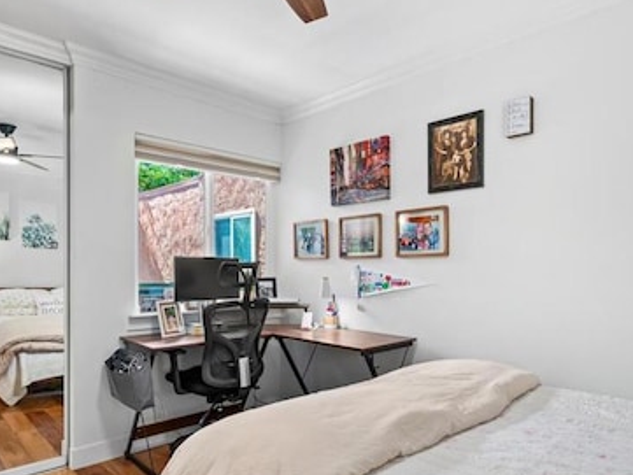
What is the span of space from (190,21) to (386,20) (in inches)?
42.8

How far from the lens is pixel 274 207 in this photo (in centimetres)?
406

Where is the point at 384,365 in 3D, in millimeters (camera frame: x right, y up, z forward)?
(490, -916, 3074)

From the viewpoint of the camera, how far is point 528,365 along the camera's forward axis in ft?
7.79

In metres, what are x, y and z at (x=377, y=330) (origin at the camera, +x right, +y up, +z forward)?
(0.45, -0.68, 3.16)

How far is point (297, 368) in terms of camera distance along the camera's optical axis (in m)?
3.64

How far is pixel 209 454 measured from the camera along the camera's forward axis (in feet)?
4.36

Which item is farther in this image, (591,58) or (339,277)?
(339,277)

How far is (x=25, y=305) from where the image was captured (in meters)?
3.24

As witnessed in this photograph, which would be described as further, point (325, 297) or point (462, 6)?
point (325, 297)

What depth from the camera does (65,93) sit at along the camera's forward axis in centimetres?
294

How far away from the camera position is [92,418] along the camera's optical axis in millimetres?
2779

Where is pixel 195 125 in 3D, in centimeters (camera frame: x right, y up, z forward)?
(-90, 83, 345)

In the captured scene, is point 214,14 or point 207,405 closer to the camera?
point 214,14

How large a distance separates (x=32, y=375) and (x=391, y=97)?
130 inches

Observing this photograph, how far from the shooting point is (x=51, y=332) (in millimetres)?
3286

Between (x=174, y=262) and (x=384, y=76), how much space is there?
78.2 inches

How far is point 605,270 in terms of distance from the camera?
2142 mm

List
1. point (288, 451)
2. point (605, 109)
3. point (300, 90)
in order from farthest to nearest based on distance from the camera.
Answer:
point (300, 90), point (605, 109), point (288, 451)

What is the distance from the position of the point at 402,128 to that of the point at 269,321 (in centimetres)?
191

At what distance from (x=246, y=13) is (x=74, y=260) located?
178 cm

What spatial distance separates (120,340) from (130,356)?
0.22 metres

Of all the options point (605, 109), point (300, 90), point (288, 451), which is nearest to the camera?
point (288, 451)
